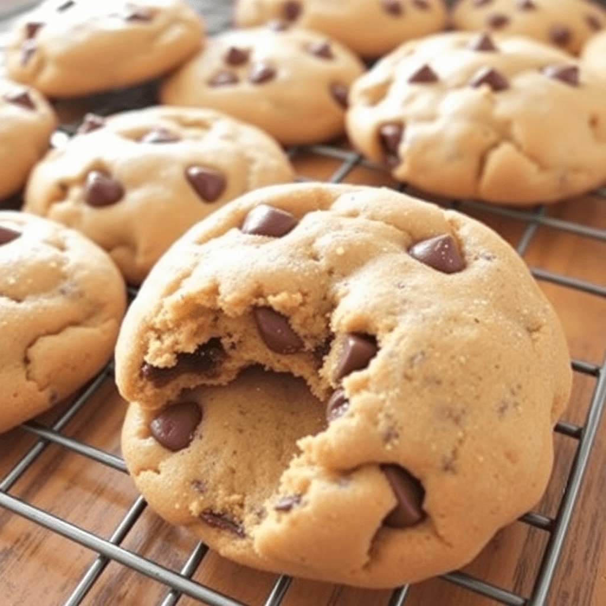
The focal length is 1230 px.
Measured across, the chocolate chip cookie at pixel x=342, y=383 comes to 7.6 cm.
A ruler laid along the chocolate chip at pixel x=187, y=363 would read about 1.5 cm.
From the viewpoint of this photo, the chocolate chip at pixel x=187, y=363 is 21.6 cm away.
